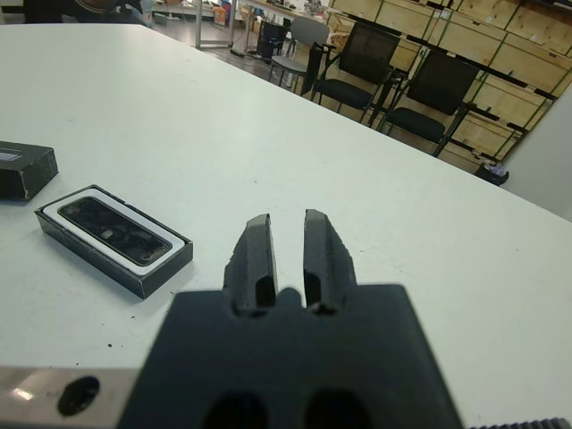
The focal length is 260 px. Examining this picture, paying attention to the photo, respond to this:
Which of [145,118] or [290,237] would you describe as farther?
[145,118]

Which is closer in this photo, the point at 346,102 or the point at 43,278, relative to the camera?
the point at 43,278

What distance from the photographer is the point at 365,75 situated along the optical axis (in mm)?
2298

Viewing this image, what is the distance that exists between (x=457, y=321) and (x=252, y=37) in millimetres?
4363

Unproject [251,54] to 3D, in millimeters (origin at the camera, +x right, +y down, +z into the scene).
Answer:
(-571, -2284, 3449)

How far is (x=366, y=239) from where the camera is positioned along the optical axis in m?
0.302

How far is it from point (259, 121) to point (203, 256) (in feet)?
1.068

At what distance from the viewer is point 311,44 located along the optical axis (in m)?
2.339

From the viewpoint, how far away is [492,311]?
269mm

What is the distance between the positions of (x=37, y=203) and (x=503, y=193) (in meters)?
0.700

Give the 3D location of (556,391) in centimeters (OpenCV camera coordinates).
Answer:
(22.4, 13.9, 21.6)

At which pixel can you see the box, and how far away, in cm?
(135, 267), 17.8 cm

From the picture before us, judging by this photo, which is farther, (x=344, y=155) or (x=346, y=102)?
(x=346, y=102)

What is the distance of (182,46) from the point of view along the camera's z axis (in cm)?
70.5

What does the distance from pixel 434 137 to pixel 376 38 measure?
37.83 inches

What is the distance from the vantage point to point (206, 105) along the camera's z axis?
18.13 inches

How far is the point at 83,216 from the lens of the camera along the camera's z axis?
0.199m

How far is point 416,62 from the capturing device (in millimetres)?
2305
